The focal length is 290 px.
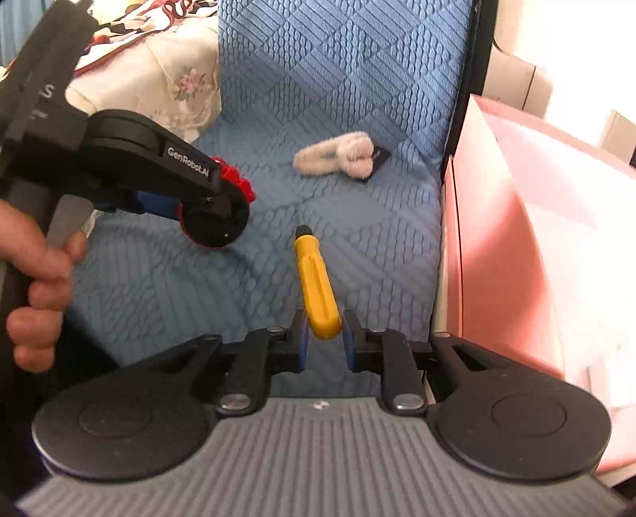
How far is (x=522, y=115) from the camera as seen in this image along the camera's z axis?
0.822 ft

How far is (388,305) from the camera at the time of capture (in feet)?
0.712

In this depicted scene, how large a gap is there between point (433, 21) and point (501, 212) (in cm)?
26.2

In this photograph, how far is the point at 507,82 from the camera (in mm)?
913

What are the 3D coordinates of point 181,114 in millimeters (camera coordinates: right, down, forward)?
(-205, -188, 363)

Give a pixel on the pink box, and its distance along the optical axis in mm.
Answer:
[517,247], 126 mm

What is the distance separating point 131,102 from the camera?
276mm

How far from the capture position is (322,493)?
0.033 m

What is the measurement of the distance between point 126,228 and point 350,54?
1.120 ft

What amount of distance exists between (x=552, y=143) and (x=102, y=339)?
1.630 ft

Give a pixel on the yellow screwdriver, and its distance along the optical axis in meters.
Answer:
(316, 286), 0.142 meters

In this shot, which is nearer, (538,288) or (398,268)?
(538,288)

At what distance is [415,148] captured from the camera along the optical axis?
1.192 feet

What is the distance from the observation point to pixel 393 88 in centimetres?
33.4

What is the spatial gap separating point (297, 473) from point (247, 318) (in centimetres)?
17.4

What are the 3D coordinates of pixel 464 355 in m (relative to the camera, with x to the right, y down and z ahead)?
(0.043, 0.034, 0.076)

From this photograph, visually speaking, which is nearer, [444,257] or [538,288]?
[538,288]

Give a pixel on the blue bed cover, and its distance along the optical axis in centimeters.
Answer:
(358, 60), 32.4 centimeters

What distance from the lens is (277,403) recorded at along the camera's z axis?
0.181ft

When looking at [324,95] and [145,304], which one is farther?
[324,95]
